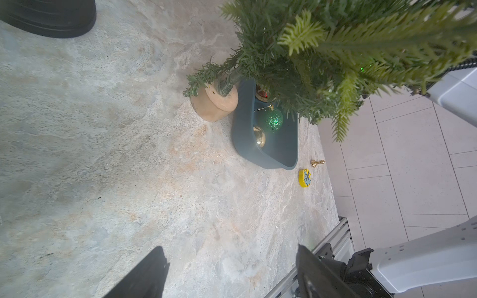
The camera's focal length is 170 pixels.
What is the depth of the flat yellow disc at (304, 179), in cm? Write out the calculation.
Physical size ≈ 5.1 cm
Edges: (304, 169), (304, 187)
Apparent size = 187 - 169 = 18 px
Depth = focal length × physical size / apparent size = 170 × 5.1 / 18 = 48.2 cm
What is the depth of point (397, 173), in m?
0.56
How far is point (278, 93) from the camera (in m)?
0.18
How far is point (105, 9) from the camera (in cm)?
24.1
